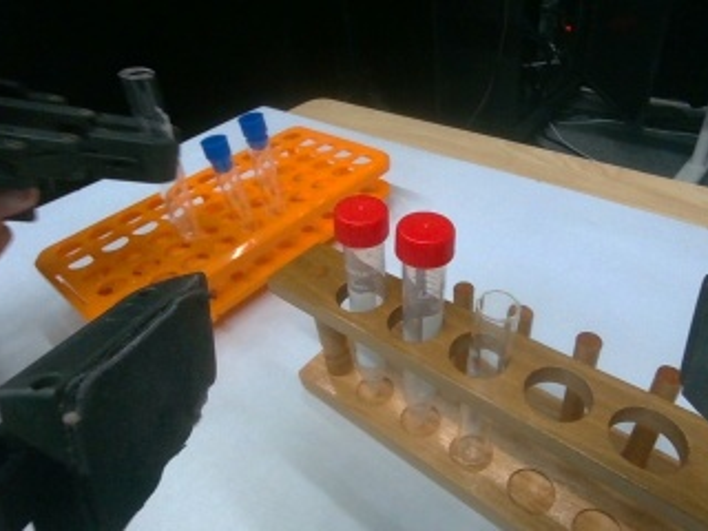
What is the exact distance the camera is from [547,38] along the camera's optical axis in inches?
69.12

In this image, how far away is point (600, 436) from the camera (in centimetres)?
14.2

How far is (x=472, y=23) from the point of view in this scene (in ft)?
4.62

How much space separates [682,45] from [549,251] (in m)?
1.97

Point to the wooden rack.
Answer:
(549,408)

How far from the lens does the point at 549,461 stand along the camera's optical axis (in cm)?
20.8

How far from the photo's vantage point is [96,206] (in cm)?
49.2

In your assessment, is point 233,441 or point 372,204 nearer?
point 372,204

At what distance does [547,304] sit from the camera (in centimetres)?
30.2

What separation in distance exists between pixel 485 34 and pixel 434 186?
3.924 feet

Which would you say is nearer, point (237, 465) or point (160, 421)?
point (160, 421)

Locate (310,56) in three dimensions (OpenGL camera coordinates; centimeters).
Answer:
(-13.6, 68.1, -157.8)

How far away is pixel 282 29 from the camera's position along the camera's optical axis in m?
1.46

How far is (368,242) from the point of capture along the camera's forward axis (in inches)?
6.91

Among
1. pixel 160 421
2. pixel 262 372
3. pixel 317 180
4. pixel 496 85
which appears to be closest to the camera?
pixel 160 421

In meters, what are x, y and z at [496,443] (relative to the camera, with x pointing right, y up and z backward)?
(0.067, -0.084, -0.219)

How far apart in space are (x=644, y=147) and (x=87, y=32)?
171.8 cm

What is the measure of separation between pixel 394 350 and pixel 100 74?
114.7 centimetres
